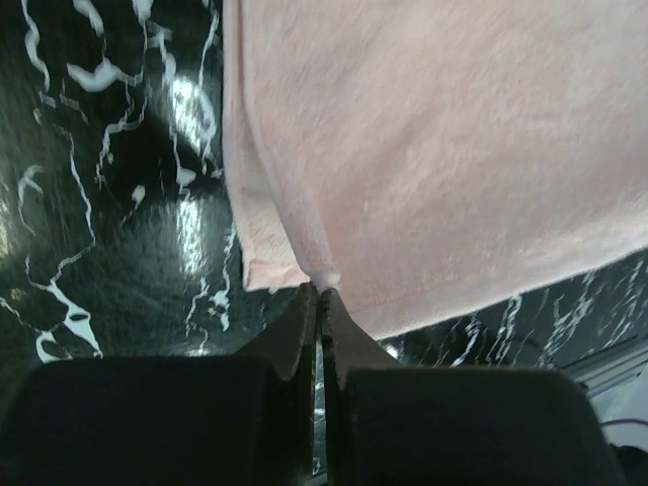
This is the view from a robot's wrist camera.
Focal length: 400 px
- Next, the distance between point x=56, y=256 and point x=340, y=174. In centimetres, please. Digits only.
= 13.3
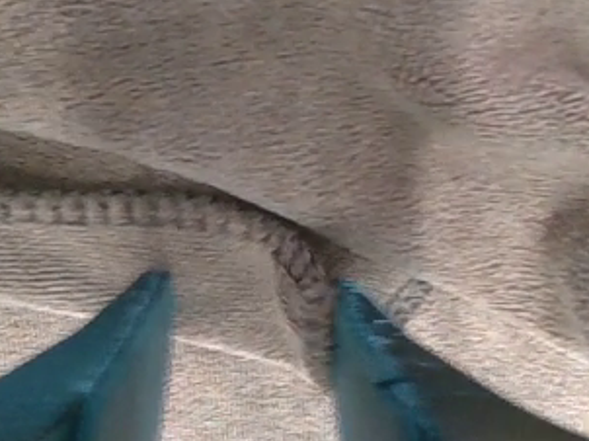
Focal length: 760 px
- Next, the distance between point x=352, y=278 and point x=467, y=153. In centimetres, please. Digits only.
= 3.7
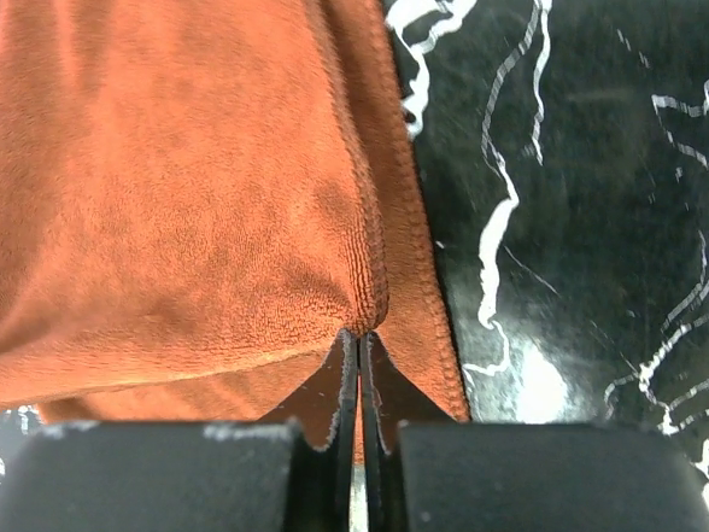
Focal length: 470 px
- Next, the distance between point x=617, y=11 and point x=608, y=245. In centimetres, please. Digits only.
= 7.1
